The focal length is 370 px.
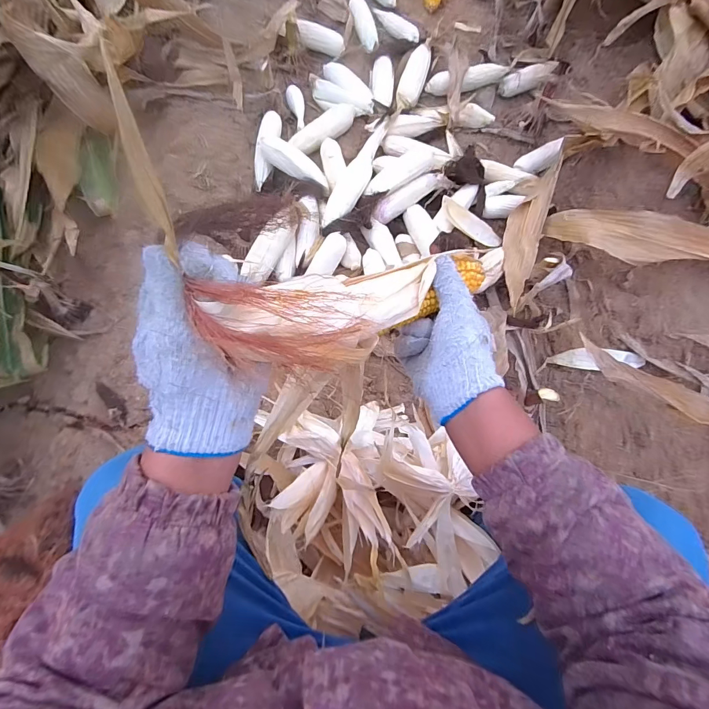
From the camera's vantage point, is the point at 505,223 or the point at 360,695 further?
the point at 505,223

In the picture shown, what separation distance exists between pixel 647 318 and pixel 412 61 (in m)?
0.885

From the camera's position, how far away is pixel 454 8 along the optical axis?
1.096 m

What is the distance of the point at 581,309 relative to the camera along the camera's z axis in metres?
0.884

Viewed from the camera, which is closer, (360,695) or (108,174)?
(360,695)

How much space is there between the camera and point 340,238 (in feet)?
2.685

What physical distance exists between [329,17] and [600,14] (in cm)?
79.7

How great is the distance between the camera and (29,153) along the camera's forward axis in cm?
82.4

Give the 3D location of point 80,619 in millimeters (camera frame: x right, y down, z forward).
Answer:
(-178, 172, 241)

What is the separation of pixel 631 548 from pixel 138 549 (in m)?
0.334

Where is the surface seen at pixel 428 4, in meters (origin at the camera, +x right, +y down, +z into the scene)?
(0.219, -1.036, 1.101)

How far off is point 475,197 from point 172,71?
0.864 metres

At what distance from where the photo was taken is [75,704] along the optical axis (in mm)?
224

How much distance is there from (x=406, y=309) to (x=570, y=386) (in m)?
0.664

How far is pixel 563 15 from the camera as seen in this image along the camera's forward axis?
3.183 ft

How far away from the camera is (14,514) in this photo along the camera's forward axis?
2.341 ft

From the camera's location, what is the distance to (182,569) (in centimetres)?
24.5

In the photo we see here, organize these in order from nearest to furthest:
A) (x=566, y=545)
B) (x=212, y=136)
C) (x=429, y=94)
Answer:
(x=566, y=545) → (x=212, y=136) → (x=429, y=94)

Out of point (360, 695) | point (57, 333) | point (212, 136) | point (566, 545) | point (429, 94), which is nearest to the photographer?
point (360, 695)

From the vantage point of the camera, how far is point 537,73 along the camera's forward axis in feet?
3.395

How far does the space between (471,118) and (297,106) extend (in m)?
0.461

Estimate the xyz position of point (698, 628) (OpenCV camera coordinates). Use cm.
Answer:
(21.1, 16.8, 22.9)

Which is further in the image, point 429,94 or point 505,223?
point 429,94
